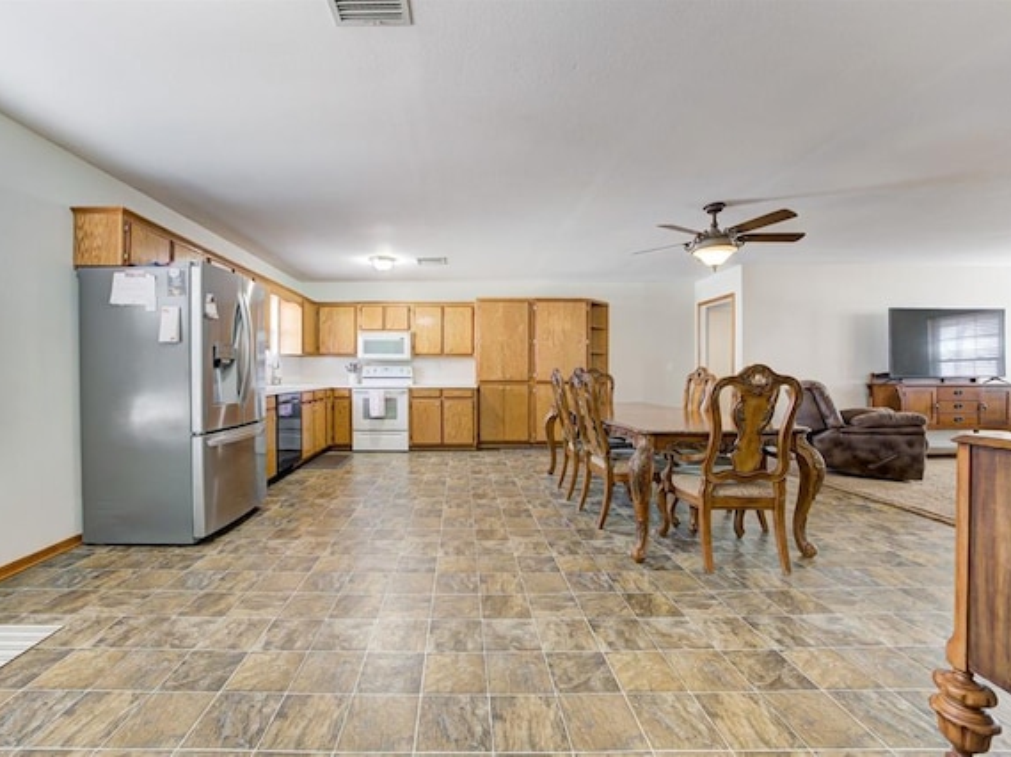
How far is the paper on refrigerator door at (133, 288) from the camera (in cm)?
276.4
